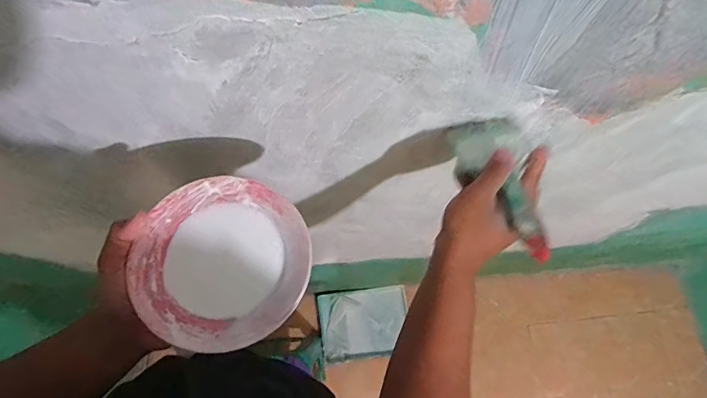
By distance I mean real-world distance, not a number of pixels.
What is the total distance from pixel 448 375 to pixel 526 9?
30.2 centimetres

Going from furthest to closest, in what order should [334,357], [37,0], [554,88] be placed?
[334,357] → [554,88] → [37,0]

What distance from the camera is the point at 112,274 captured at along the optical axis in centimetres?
35.5

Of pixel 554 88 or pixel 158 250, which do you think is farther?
pixel 554 88

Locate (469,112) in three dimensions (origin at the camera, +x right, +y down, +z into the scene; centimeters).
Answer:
(12.0, -8.9, 44.4)

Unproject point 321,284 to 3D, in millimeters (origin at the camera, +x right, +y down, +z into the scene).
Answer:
(-138, 363, 1822)

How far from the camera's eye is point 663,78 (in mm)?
422

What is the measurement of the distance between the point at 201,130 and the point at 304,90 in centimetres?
12.4

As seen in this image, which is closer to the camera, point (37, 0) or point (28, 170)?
point (37, 0)

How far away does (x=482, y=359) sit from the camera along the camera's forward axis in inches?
73.69

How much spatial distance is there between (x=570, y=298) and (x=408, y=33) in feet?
6.214

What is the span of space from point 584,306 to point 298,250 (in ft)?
6.216

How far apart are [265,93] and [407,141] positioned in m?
0.185

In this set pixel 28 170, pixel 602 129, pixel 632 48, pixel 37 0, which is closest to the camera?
pixel 37 0

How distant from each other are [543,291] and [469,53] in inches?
69.90

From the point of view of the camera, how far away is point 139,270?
35.7 cm

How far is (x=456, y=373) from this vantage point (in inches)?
14.95

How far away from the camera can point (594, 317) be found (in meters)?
1.877

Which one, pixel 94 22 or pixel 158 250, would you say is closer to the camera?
pixel 94 22

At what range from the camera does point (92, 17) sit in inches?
10.96

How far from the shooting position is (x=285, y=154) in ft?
1.656

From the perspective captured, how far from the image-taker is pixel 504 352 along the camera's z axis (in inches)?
73.59

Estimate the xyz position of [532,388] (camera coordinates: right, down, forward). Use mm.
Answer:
(754, 800, 1806)
